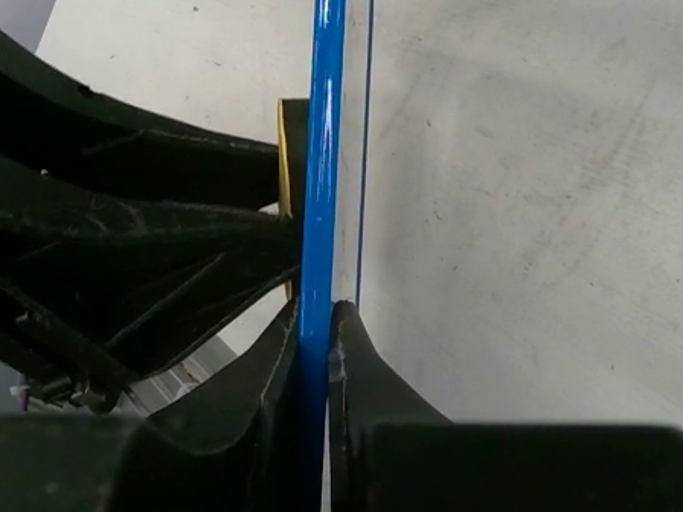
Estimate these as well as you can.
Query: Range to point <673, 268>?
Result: 27.1 cm
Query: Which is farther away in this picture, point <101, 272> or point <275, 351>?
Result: point <101, 272>
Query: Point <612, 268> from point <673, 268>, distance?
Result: 2.6 cm
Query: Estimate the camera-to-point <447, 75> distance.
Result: 35.4 cm
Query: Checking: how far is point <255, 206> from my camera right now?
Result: 22.7 cm
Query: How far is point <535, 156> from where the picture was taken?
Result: 31.6 cm
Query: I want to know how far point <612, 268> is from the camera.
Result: 28.7 cm
